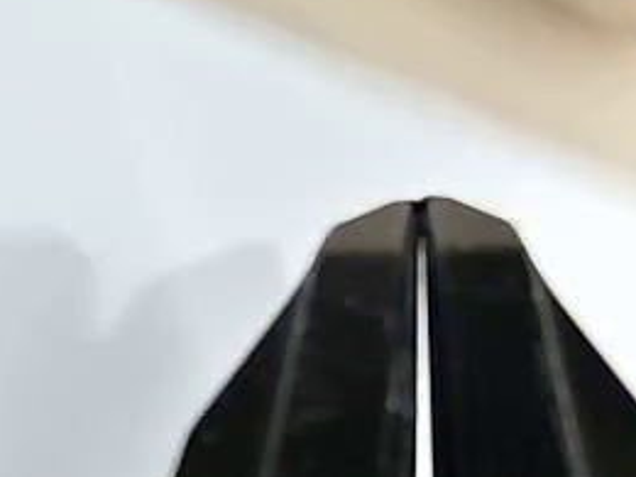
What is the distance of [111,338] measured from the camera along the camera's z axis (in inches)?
5.55

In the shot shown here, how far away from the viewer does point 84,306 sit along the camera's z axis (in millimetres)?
143

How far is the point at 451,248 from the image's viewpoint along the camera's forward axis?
3.10 inches

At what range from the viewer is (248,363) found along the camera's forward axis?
6.9 cm

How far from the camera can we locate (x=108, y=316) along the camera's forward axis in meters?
0.143

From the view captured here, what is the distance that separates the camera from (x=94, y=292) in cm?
14.5
